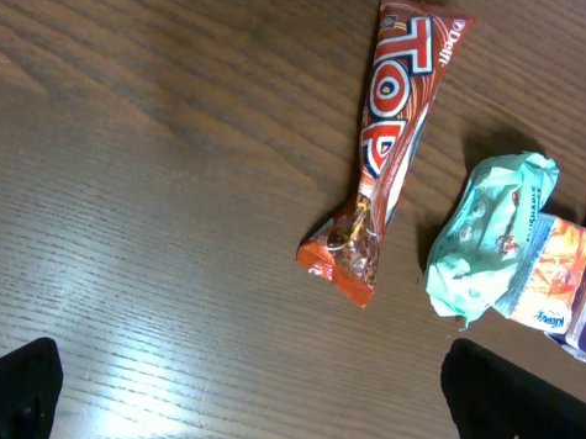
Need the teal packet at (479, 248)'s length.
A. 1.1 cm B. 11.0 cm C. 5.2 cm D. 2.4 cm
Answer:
B. 11.0 cm
